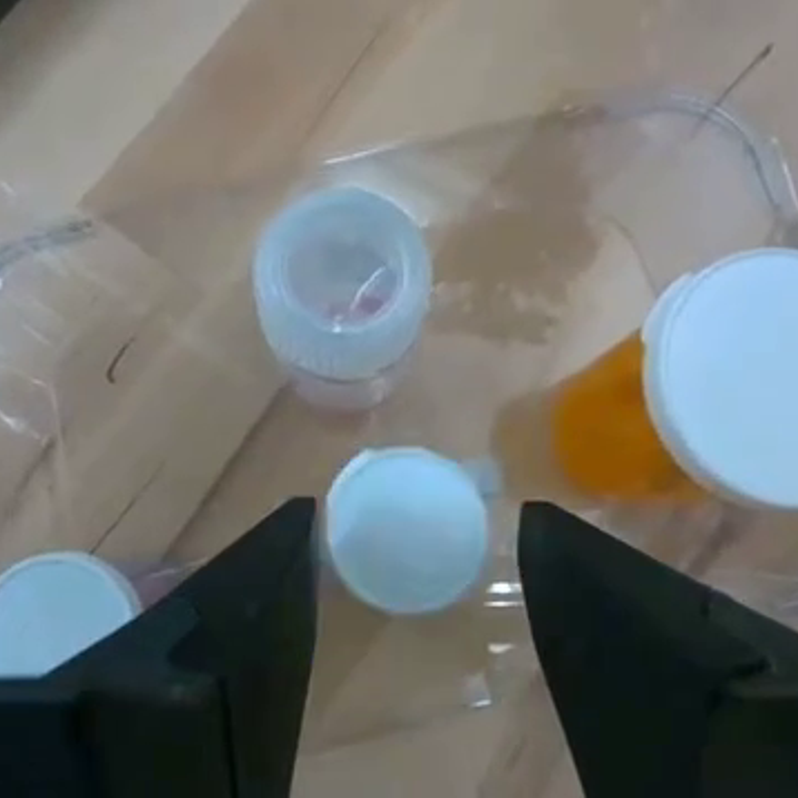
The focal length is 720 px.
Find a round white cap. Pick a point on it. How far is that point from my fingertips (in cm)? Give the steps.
Where the fingertips would meet: at (423, 530), depth ≈ 11.0 cm
Round white cap: at (342, 277), depth ≈ 12.9 cm
Forward = object depth - fingertip depth = 12.9 - 11.0 = 1.9 cm
Right of the fingertips ≈ -1.3 cm
Down from the fingertips ≈ -4.2 cm
Straight-line distance = sqrt(forward^2 + right^2 + down^2) = sqrt(1.9^2 + (-1.3)^2 + (-4.2)^2) = 4.8 cm
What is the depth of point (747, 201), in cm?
20.5
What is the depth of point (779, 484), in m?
0.116
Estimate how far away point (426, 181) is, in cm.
20.4
